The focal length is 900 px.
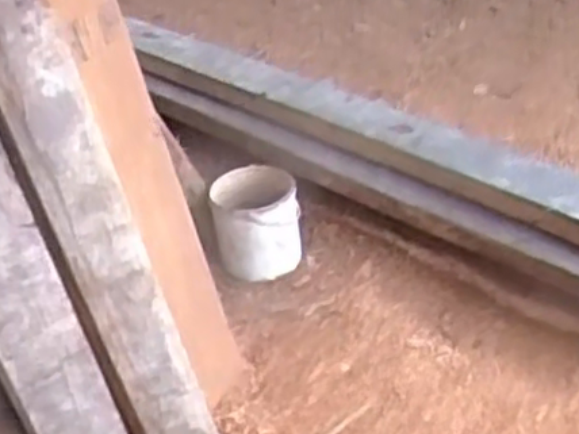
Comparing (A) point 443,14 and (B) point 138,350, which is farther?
(A) point 443,14

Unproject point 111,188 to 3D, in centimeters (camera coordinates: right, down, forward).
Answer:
(-24.1, -3.8, 120.6)

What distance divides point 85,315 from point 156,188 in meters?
0.258

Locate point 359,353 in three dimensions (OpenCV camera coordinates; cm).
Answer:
(13.2, 25.9, 170.1)

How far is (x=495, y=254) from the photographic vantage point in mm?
1736

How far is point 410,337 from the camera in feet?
5.679

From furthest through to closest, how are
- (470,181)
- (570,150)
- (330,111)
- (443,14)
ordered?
1. (443,14)
2. (570,150)
3. (330,111)
4. (470,181)

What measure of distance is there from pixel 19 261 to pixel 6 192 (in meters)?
0.094

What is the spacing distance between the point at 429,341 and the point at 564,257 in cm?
29.5

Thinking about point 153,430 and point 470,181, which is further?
point 470,181

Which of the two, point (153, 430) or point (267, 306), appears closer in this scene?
point (153, 430)

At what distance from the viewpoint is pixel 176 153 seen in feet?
5.776

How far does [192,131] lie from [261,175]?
38.2cm

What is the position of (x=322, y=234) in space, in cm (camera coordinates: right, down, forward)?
(7.0, 3.7, 190.5)

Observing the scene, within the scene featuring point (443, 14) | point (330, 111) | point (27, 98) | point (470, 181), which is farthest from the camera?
point (443, 14)

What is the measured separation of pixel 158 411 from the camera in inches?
53.79

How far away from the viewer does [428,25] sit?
2.717m

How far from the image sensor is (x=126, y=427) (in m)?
1.346

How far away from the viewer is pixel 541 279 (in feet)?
5.603

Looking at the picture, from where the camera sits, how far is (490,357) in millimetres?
1692

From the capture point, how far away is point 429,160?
5.737 ft

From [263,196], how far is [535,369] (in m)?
0.606

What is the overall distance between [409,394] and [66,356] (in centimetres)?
66.4
